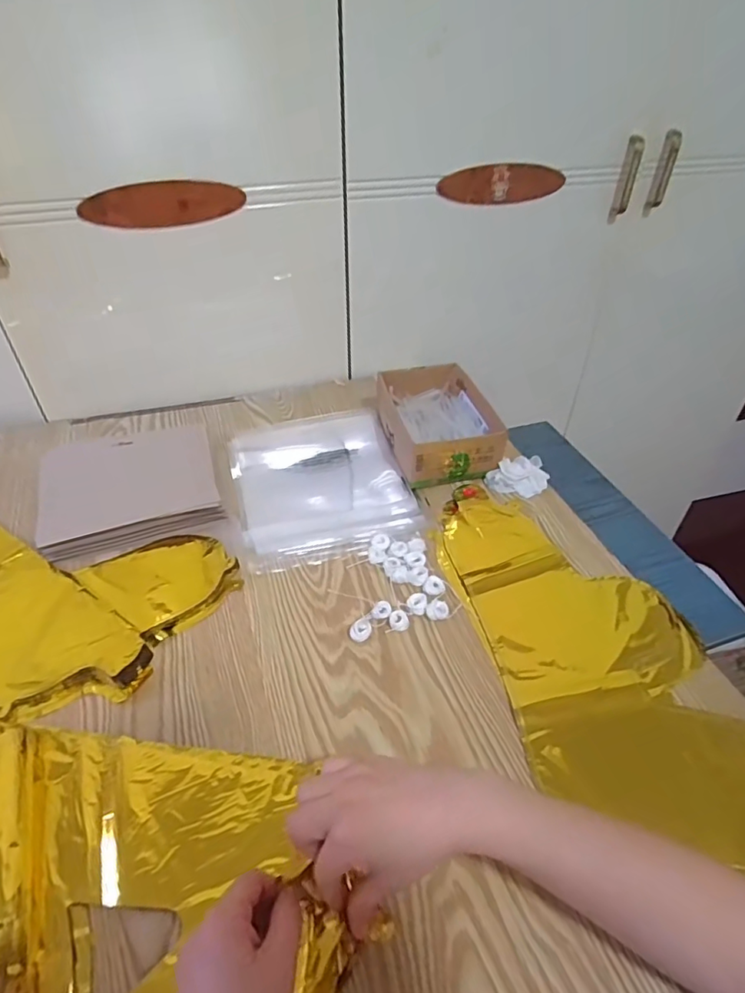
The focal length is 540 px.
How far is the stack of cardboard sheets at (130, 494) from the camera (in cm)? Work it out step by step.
Edge pixels: (36, 508), (213, 466)
Actual span ≈ 21.7 cm
Apparent span = √((213 - 36)² + (508 - 466)²) = 182 px
Distance = focal length · actual span / apparent span = 540 · 21.7 / 182 = 64.4 cm
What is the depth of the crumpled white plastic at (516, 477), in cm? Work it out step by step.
Edge pixels: (484, 479), (549, 479)
Actual span ≈ 8.2 cm
Apparent span = 549 - 484 = 65 px
Distance = focal length · actual span / apparent span = 540 · 8.2 / 65 = 68.1 cm
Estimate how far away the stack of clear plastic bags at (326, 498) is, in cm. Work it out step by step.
Edge pixels: (242, 537), (417, 502)
Actual span ≈ 22.2 cm
Apparent span = √((417 - 242)² + (537 - 502)²) = 178 px
Distance = focal length · actual span / apparent span = 540 · 22.2 / 178 = 67.3 cm
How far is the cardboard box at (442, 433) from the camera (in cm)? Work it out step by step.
Edge pixels: (382, 427), (505, 427)
Actual span ≈ 16.7 cm
Apparent span = 505 - 382 = 123 px
Distance = focal length · actual span / apparent span = 540 · 16.7 / 123 = 73.3 cm
